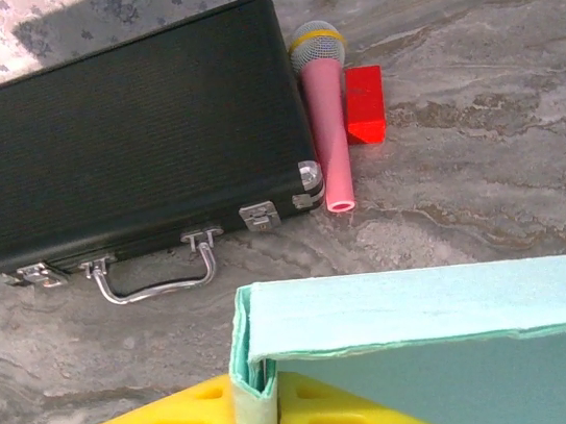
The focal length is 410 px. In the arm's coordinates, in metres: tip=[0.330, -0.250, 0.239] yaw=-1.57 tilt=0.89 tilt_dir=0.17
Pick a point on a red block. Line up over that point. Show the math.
Red block: at (365, 101)
Going straight down, the gripper lands at: (258, 396)
Error right in the picture ≈ 0.053 m
Error up in the picture ≈ 0.240 m
Picture right, in the arm's axes = (cos(yaw), sin(yaw)) = (cos(-1.57), sin(-1.57)) = (0.001, -1.000)
Picture up, in the arm's axes = (-sin(yaw), cos(yaw)) = (1.000, 0.001)
Move = error right × picture right + error up × picture up = 0.053 × (0.001, -1.000) + 0.240 × (1.000, 0.001) = (0.240, -0.053) m
New position = tip + move = (0.330, -0.250) + (0.240, -0.053) = (0.570, -0.303) m
Length of the move = √(0.240² + (-0.053)²) = 0.246 m
Lined up already (within 0.02 m)? 0.246 ≥ 0.02, so no
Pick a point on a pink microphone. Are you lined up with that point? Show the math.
Pink microphone: at (316, 49)
Going straight down, the gripper lands at: (258, 396)
Error right in the picture ≈ 0.017 m
Error up in the picture ≈ 0.292 m
Picture right, in the arm's axes = (cos(yaw), sin(yaw)) = (cos(-1.57), sin(-1.57)) = (0.001, -1.000)
Picture up, in the arm's axes = (-sin(yaw), cos(yaw)) = (1.000, 0.001)
Move = error right × picture right + error up × picture up = 0.017 × (0.001, -1.000) + 0.292 × (1.000, 0.001) = (0.292, -0.017) m
New position = tip + move = (0.330, -0.250) + (0.292, -0.017) = (0.622, -0.267) m
Length of the move = √(0.292² + (-0.017)²) = 0.292 m
Lined up (within 0.02 m)? 0.292 ≥ 0.02, so no
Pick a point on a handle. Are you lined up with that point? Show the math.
Handle: at (96, 268)
Going straight down, the gripper lands at: (258, 396)
Error right in the picture ≈ -0.179 m
Error up in the picture ≈ 0.115 m
Picture right, in the arm's axes = (cos(yaw), sin(yaw)) = (cos(-1.57), sin(-1.57)) = (0.001, -1.000)
Picture up, in the arm's axes = (-sin(yaw), cos(yaw)) = (1.000, 0.001)
Move = error right × picture right + error up × picture up = -0.179 × (0.001, -1.000) + 0.115 × (1.000, 0.001) = (0.115, 0.179) m
New position = tip + move = (0.330, -0.250) + (0.115, 0.179) = (0.445, -0.071) m
Length of the move = √(0.115² + 0.179²) = 0.213 m
Lined up (within 0.02 m)? 0.213 ≥ 0.02, so no
